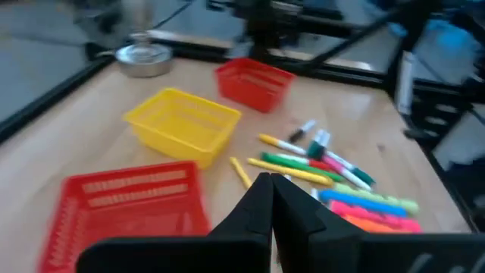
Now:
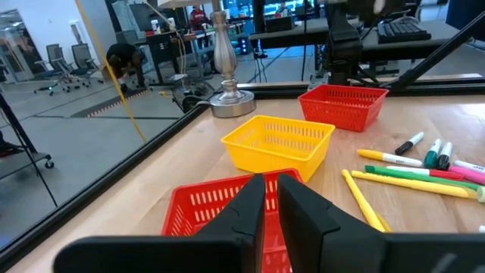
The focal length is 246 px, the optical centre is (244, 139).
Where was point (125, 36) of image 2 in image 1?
out of view
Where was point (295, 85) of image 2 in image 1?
[216, 47]
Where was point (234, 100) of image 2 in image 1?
[147, 58]
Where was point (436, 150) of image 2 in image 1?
[318, 140]
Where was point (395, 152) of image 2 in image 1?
[289, 138]
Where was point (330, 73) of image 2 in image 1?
[251, 43]
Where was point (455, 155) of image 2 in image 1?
[330, 146]
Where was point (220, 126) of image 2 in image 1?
[129, 87]
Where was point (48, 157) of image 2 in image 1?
out of view
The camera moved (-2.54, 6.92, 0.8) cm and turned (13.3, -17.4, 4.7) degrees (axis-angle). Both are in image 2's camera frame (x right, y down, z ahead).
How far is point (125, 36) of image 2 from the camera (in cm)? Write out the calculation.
In image 1: out of view, so can't triangulate
Depth by eye ≈ 410.2 cm
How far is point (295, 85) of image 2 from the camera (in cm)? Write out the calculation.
In image 1: (216, 47)
Lens distortion: small
Corrected for the turn = (216, 47) rotated by (-13.3, 17.4, -4.7) degrees = (286, 107)
Parallax in y = 107 - 85 = 22 px
Pixels from centre = 107 - 139 = -32 px
Depth = (focal length · move down - pixels from centre · move ahead) / parallax = (246 · 6.92 - (-32) · 0.8) / 22 = (1702.32 - (-25.6)) / 22 = 1727.92 / 22 = 78.5 cm
